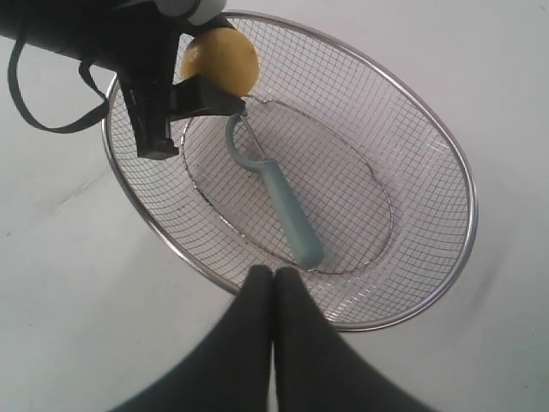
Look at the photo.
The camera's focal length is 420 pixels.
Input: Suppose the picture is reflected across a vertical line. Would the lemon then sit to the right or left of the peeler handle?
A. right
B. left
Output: A
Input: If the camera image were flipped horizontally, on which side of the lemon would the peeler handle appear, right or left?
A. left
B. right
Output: A
